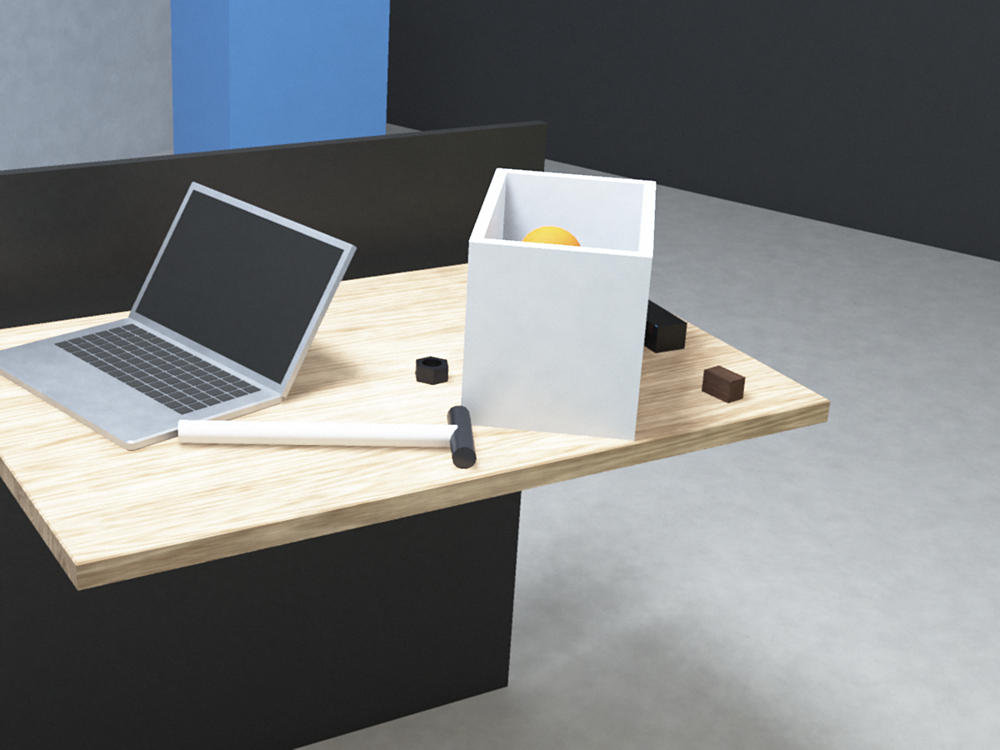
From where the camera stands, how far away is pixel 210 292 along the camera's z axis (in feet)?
6.560

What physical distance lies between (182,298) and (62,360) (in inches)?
6.82

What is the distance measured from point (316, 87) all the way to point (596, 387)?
2.617 meters

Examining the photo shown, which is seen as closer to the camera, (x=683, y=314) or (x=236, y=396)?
(x=236, y=396)

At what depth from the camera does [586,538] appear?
3357mm

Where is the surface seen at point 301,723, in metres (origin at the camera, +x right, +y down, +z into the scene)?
(-0.322, 0.564, 2.630)

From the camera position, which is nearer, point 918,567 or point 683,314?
point 918,567

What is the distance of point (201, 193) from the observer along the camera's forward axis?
81.26 inches

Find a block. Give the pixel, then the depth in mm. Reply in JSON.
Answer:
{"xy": [723, 384], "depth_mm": 1958}

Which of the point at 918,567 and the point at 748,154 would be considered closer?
the point at 918,567

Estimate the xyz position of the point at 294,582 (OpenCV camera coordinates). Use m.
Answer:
(-0.318, 0.321, 2.519)

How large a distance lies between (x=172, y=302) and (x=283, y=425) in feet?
1.137

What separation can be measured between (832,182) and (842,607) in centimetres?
259.4

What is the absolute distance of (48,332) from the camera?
6.699 ft

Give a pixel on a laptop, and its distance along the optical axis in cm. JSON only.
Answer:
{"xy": [195, 327], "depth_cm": 199.6}

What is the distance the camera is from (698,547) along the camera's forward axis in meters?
3.349

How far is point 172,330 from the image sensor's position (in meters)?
2.018

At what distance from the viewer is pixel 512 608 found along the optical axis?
9.123 feet

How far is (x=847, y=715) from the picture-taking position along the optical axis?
2822mm
